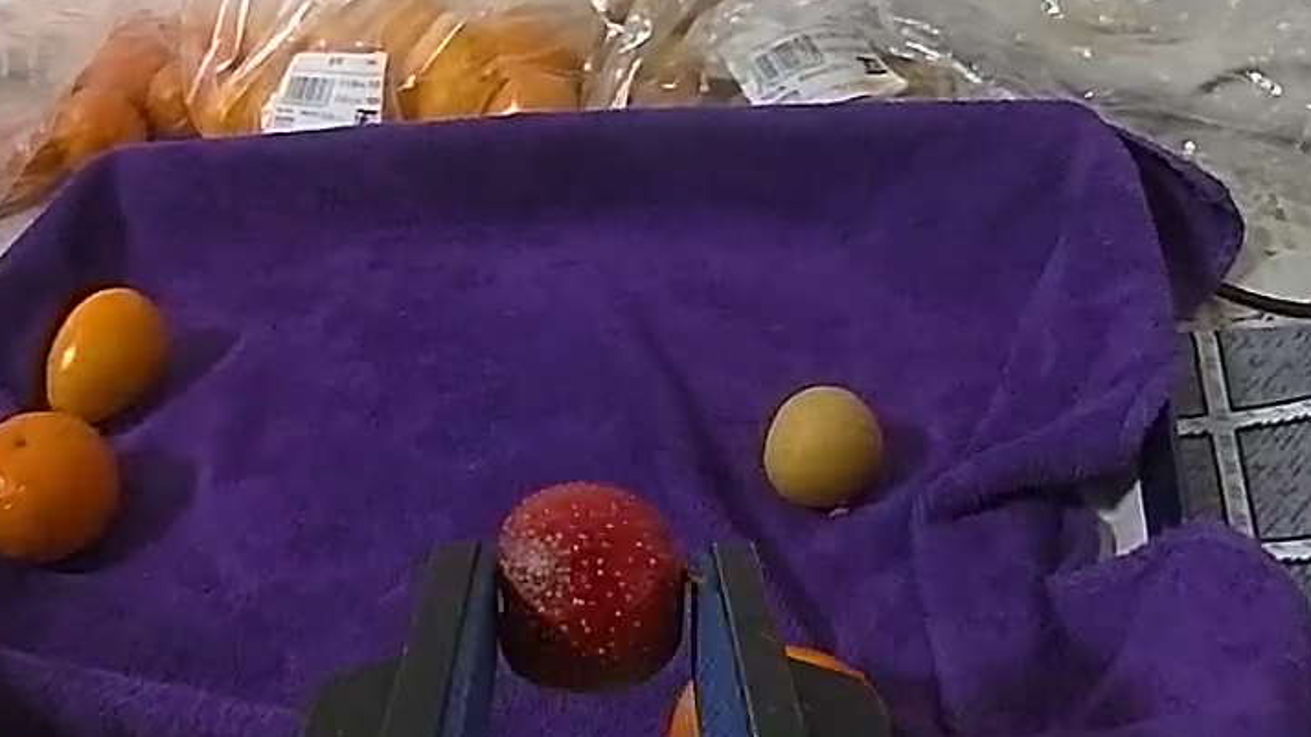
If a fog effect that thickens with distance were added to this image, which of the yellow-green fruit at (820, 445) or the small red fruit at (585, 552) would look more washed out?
the yellow-green fruit

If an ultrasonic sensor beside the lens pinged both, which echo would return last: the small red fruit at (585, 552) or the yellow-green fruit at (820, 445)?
the yellow-green fruit

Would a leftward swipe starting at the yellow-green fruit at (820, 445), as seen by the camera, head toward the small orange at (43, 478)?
yes

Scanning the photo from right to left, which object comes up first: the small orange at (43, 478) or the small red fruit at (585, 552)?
the small red fruit

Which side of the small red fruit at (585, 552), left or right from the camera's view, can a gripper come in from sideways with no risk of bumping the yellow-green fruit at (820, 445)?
left

